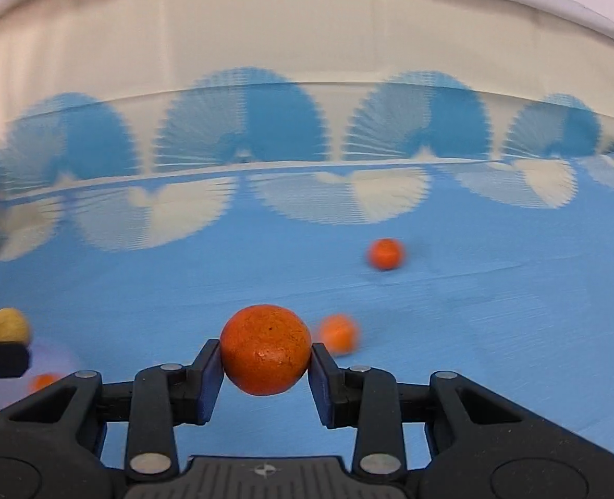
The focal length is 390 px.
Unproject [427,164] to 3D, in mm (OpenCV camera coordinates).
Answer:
(203, -142, 622)

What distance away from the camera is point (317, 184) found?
1.928 feet

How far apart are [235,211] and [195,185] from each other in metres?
0.094

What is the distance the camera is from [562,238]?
0.455m

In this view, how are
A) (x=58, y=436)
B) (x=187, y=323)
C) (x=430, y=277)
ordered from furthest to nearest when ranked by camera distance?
(x=430, y=277) > (x=187, y=323) > (x=58, y=436)

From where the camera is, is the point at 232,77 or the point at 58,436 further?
the point at 232,77

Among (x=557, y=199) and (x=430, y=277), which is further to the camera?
(x=557, y=199)

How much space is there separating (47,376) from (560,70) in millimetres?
904

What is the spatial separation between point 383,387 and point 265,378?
0.169 feet

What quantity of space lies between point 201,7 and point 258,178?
0.287 m

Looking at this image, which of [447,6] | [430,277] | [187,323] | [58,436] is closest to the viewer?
[58,436]

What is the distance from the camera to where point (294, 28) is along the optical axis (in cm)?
52.1

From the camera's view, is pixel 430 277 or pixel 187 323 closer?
pixel 187 323

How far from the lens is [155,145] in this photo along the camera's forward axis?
1.872ft

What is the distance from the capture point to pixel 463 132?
0.615 meters

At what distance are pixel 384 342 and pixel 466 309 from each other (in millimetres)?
99

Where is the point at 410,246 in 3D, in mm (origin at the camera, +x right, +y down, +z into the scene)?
(126, -4, 465)

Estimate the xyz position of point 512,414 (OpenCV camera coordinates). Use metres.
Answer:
(0.046, 0.035, 0.071)

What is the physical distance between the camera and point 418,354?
342 mm

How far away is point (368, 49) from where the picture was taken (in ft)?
1.789

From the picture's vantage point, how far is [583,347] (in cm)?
32.0

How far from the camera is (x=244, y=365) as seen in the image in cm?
12.8

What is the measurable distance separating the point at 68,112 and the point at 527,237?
709 millimetres
